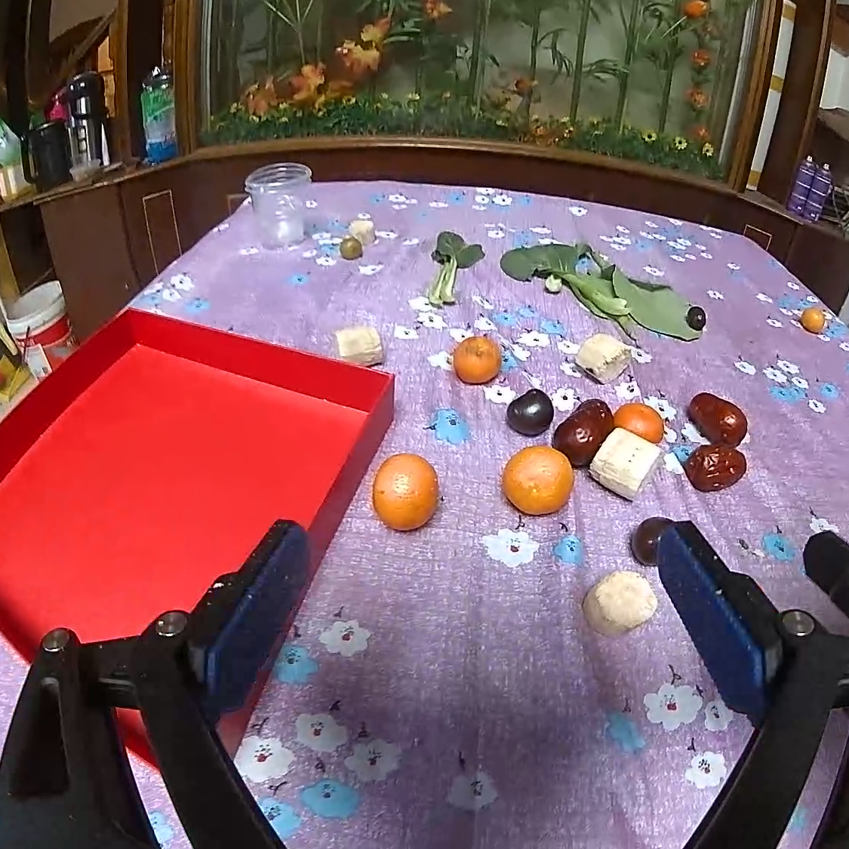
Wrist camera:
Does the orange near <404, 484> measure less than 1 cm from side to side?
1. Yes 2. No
2
